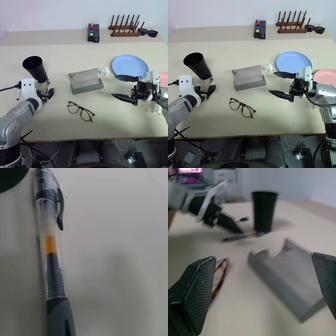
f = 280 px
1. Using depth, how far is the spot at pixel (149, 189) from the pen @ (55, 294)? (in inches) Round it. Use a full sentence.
The direct distance between the spot at pixel (149, 189) and the pen @ (55, 294) works out to 4 inches.
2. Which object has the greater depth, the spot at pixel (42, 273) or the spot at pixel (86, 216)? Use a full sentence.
Of the pair the spot at pixel (42, 273) and the spot at pixel (86, 216), the one farther out is the spot at pixel (86, 216).
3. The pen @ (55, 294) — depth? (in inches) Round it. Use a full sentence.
Seen from the camera, the pen @ (55, 294) lies at a depth of 5 inches.
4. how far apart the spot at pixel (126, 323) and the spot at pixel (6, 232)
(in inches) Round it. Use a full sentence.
Measured point to point, the spot at pixel (126, 323) and the spot at pixel (6, 232) are 3 inches apart.
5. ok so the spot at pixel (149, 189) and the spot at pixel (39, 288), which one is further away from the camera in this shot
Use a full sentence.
In this photo, of the spot at pixel (149, 189) and the spot at pixel (39, 288), the more distant one is the spot at pixel (149, 189).
